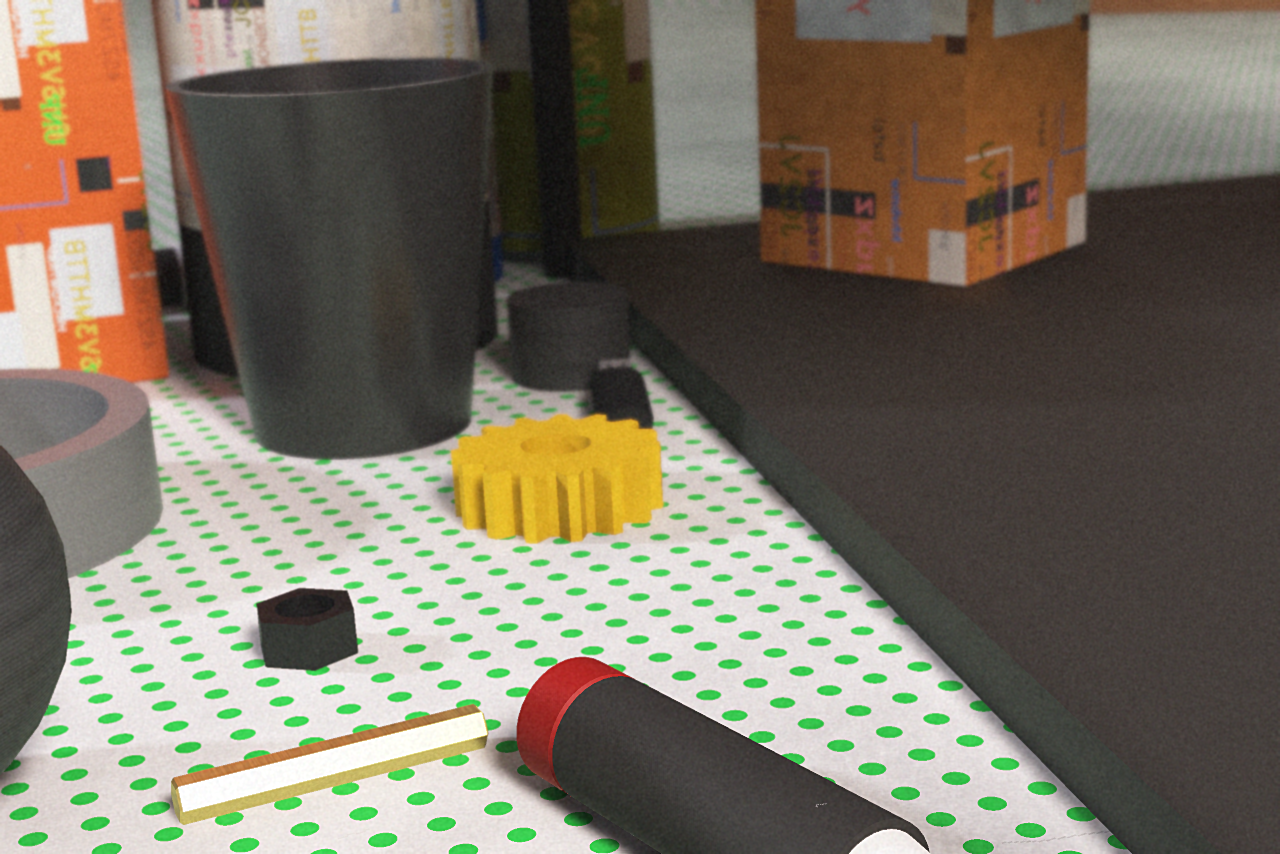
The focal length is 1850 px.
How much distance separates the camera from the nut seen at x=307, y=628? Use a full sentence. The distance between the lens and the nut seen at x=307, y=628 is 31.2 cm.
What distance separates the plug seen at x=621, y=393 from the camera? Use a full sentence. From the lens, the plug seen at x=621, y=393 is about 43.4 cm away.
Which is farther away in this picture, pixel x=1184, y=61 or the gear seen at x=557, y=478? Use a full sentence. From the camera's viewpoint, the farther of pixel x=1184, y=61 and the gear seen at x=557, y=478 is pixel x=1184, y=61.
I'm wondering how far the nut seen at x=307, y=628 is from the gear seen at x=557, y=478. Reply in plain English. Straight-line distance, the gear seen at x=557, y=478 to the nut seen at x=307, y=628: 7.2 cm.
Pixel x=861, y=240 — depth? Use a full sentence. The range from the camera to pixel x=861, y=240 is 53.1 cm.
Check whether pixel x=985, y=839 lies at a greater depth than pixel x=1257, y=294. No
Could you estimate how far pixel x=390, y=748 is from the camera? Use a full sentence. Pixel x=390, y=748 appears at a camera distance of 27.6 cm.
